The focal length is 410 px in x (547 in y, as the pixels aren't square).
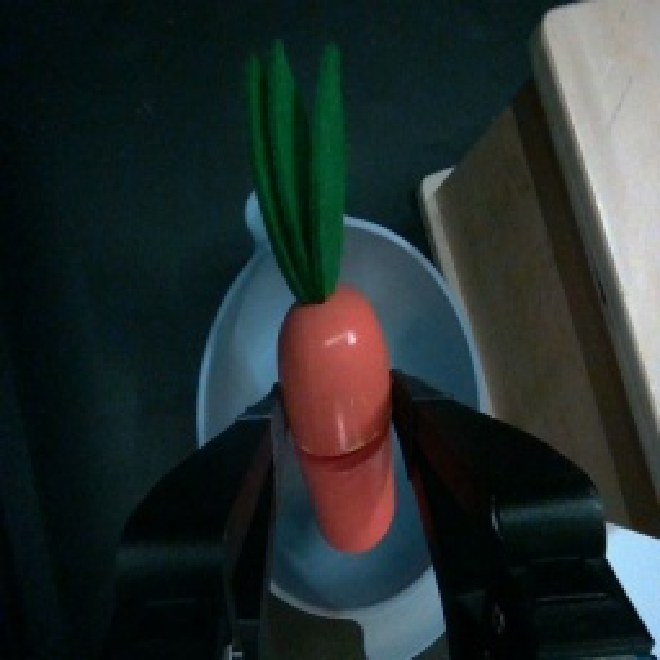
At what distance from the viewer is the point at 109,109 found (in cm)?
24.1

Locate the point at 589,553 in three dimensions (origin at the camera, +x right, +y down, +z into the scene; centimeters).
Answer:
(4.6, 3.0, 7.2)

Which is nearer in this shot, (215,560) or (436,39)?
(215,560)

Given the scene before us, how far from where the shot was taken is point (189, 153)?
24.4 centimetres

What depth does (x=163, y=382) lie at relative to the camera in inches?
9.01

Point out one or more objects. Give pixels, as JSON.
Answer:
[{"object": "carrot", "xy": [341, 426]}, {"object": "pale blue-grey bowl", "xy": [233, 390]}]

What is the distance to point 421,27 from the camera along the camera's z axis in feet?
0.888

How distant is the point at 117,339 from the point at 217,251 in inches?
2.67

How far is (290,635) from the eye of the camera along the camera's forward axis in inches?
8.12

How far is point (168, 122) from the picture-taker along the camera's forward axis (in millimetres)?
244

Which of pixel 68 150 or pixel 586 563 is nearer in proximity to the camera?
pixel 586 563

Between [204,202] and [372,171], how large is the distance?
10.4 cm

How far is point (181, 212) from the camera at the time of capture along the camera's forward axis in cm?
23.9

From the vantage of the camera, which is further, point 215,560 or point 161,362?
point 161,362

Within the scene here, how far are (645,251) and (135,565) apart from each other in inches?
6.68

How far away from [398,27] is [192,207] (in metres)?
0.163

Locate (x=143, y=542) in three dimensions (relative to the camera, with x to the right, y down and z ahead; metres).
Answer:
(-0.033, 0.028, 0.070)

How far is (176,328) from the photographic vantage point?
0.763 ft
